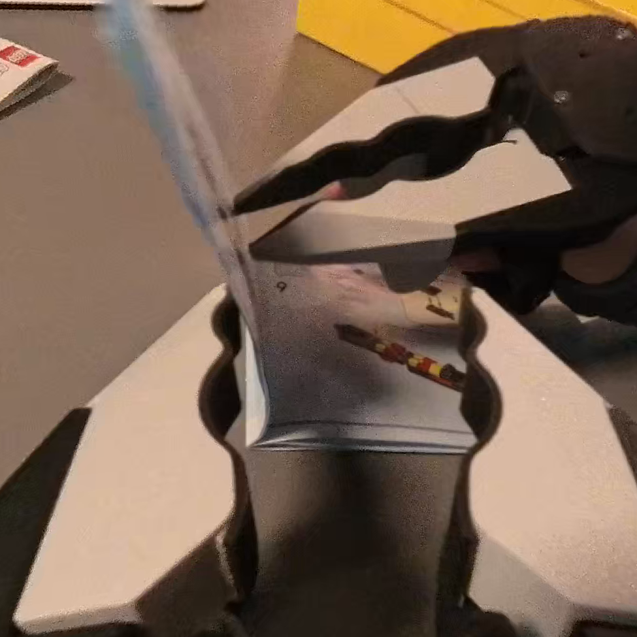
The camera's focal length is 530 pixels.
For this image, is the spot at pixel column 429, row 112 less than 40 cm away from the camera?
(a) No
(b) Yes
b
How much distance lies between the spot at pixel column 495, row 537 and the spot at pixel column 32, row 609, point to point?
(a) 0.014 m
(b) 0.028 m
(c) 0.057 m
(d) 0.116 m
c
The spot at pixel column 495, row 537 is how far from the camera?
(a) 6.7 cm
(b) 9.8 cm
a
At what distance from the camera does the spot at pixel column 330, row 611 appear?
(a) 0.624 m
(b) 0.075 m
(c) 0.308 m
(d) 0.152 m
d
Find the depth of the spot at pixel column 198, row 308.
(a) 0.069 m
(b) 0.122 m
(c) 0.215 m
b
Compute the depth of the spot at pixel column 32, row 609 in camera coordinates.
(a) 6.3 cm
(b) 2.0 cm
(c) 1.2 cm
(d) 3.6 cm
a
